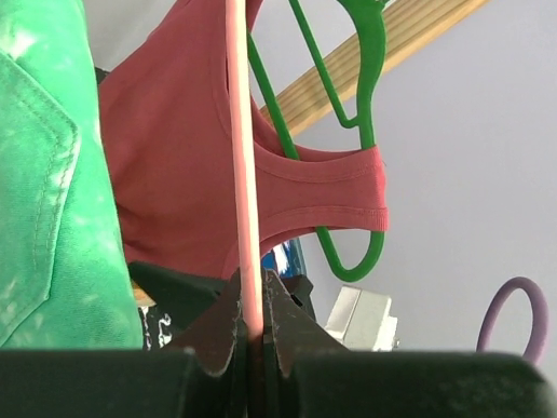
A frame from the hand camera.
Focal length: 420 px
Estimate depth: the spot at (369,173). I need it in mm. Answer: It's about 367 millimeters away.
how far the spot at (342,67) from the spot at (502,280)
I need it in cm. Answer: approx 54.1 centimeters
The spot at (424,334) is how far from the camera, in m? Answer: Depth: 0.804 meters.
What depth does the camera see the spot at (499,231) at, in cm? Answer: Around 74.6 centimeters.
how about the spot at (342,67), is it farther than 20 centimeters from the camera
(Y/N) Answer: Y
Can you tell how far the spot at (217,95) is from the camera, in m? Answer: 0.444 meters or so.
